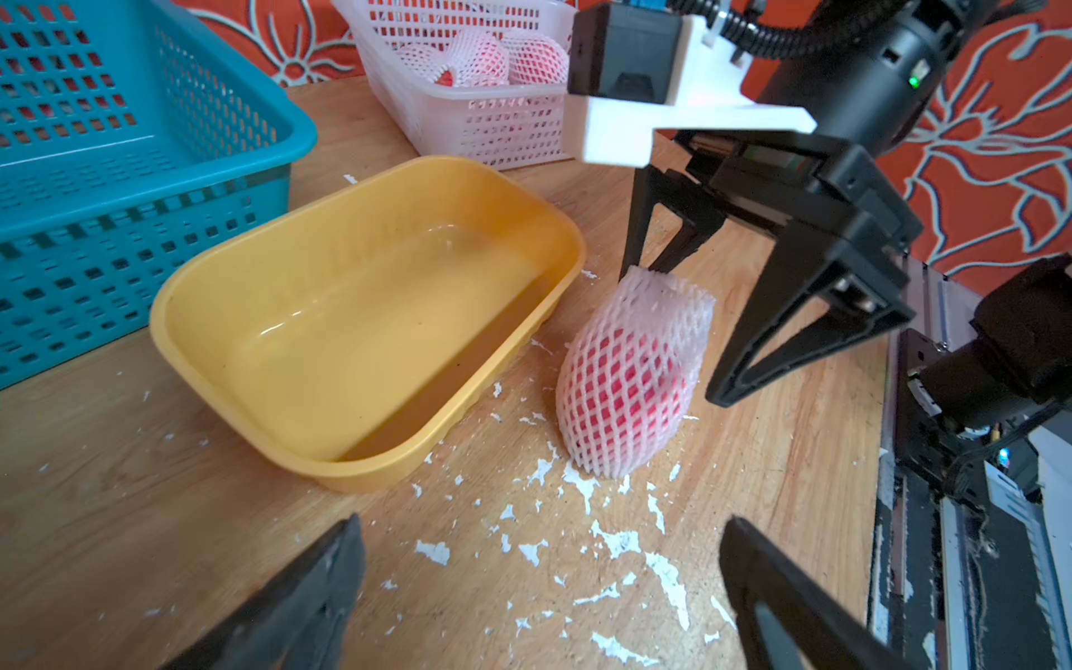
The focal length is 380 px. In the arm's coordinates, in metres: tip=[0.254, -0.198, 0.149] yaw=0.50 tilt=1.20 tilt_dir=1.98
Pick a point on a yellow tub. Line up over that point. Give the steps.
Yellow tub: pixel (347, 325)
Where the gripper would land: (488, 608)
Gap right in the image ≈ -0.116 m
Gap up in the image ≈ 0.152 m
Image right, in the arm's axes = (cos(yaw), sin(yaw)) = (cos(0.50), sin(0.50)) = (0.878, 0.479)
Image up, in the arm's axes = (-sin(yaw), cos(yaw)) = (-0.479, 0.878)
Move = gap right × image right + gap up × image up = -0.116 × (0.878, 0.479) + 0.152 × (-0.479, 0.878) = (-0.175, 0.078) m
Target = tip + move = (0.254, -0.198) + (-0.175, 0.078) = (0.079, -0.120) m
Distance to move = √((-0.175)² + 0.078²) = 0.192 m
Already lined up (within 0.02 m)? 0.192 ≥ 0.02, so no
